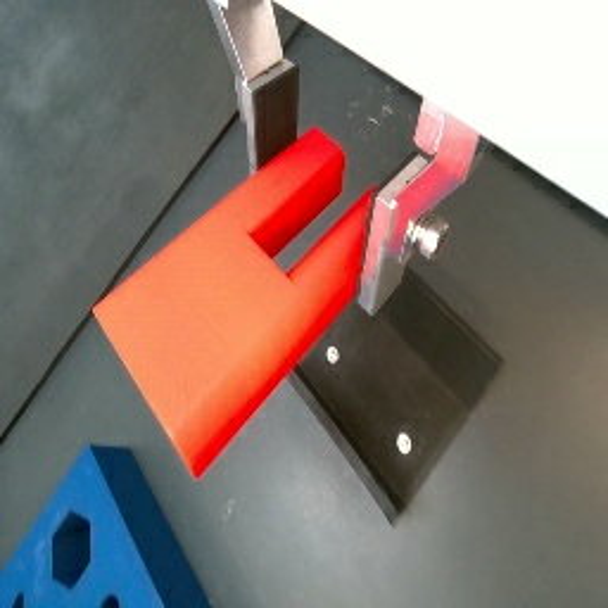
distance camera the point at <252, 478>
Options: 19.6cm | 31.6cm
31.6cm
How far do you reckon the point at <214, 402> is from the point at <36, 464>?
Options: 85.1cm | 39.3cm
39.3cm
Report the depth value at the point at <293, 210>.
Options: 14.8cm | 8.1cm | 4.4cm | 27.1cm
14.8cm
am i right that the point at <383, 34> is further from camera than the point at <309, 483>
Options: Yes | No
No
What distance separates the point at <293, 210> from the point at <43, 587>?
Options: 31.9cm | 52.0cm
31.9cm
